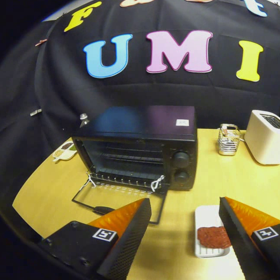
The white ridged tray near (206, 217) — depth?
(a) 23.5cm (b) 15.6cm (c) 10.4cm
a
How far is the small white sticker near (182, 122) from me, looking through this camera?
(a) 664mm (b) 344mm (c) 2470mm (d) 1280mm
b
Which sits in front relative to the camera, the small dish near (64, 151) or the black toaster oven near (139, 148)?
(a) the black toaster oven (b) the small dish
a
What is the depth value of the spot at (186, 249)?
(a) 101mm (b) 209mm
b
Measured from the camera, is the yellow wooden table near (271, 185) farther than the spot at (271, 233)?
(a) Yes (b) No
a
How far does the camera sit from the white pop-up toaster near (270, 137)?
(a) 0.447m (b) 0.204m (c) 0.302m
c
